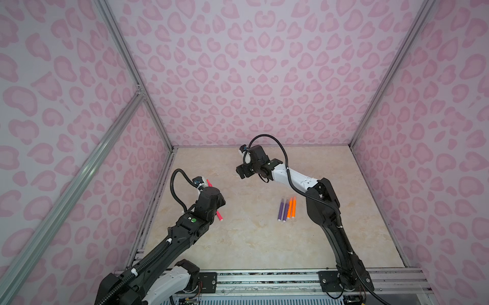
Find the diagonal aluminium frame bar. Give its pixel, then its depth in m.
(135, 102), 0.871 m
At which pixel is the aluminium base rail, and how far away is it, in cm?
(225, 283), 76.0 cm
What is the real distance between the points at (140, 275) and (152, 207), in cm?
62.6
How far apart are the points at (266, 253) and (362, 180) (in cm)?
67.7
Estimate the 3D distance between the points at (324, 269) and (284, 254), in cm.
16.9
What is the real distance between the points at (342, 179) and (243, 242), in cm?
64.4
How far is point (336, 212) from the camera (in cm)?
62.1
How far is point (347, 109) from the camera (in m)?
1.071
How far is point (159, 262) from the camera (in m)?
0.463
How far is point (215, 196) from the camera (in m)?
0.618
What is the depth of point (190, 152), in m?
1.214
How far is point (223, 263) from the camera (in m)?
0.801
